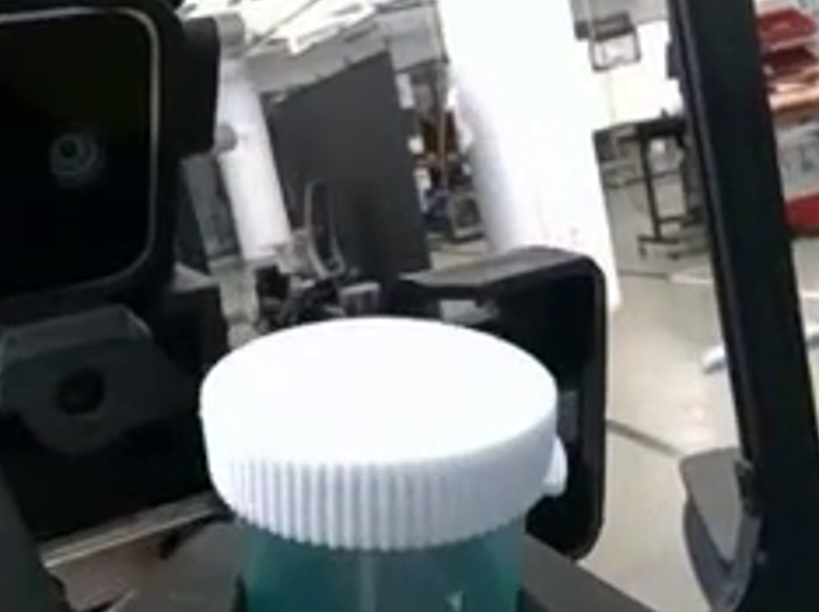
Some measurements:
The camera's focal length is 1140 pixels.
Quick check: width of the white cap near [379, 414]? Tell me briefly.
The real width of the white cap near [379, 414] is roughly 2.6 cm.
